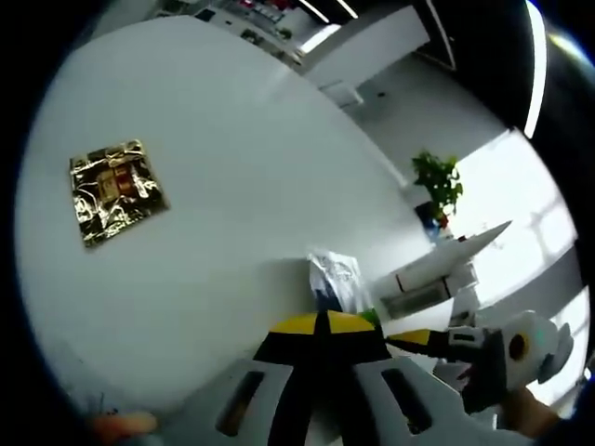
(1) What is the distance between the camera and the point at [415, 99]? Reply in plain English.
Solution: The camera is 2.260 metres from the point at [415, 99].
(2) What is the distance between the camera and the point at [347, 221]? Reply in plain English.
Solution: The camera is 0.266 metres from the point at [347, 221].
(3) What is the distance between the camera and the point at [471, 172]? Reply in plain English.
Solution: The camera is 1.849 metres from the point at [471, 172].
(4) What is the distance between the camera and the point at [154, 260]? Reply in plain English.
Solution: The camera is 0.076 metres from the point at [154, 260].
